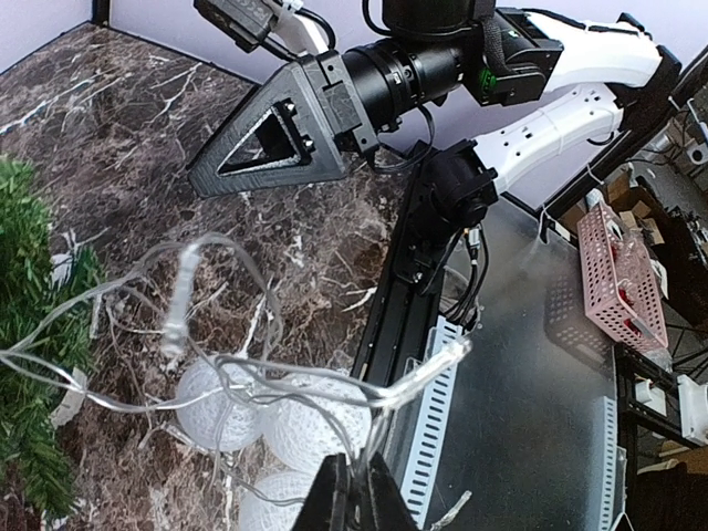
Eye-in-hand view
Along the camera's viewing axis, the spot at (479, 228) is 57.3 centimetres out.
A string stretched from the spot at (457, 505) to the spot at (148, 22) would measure 95.0 centimetres.
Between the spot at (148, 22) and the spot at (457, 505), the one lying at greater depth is the spot at (148, 22).
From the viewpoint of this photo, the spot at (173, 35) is 60.4 centimetres away.
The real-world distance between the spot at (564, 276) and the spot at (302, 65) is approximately 64.2 centimetres.
